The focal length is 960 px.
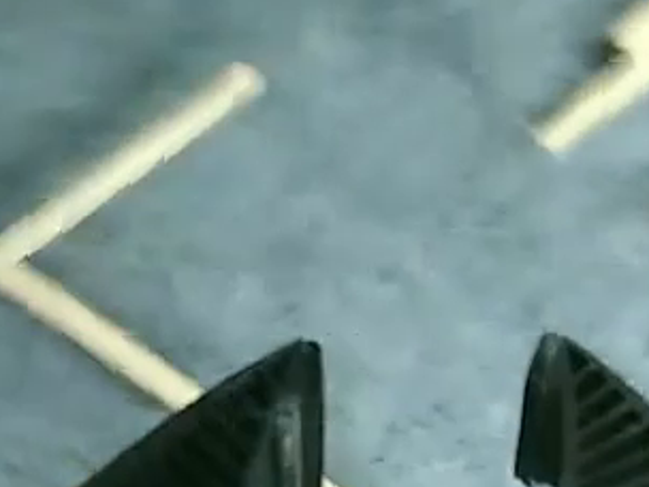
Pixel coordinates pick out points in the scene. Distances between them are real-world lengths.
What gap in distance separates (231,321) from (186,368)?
13 millimetres

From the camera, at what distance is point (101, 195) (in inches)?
6.65

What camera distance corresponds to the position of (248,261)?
17.4 centimetres

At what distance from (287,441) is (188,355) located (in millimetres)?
67

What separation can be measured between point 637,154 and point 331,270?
0.192 ft

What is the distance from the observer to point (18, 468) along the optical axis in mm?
188

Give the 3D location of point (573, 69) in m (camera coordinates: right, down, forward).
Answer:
(0.043, -0.030, 0.163)

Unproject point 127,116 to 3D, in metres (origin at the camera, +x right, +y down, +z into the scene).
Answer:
(-0.033, -0.021, 0.164)

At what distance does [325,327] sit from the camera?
0.179 meters

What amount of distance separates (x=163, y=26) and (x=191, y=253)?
0.040m

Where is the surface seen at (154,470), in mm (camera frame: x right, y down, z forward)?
(-18, 24, 105)

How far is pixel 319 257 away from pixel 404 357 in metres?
0.026

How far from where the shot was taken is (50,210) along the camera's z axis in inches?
6.66

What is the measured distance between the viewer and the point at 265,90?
6.42 inches

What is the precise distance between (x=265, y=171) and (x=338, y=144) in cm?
1.4

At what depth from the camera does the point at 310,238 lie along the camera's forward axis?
0.172 m

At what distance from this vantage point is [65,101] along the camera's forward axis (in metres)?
0.163

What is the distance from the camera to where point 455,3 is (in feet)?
0.520
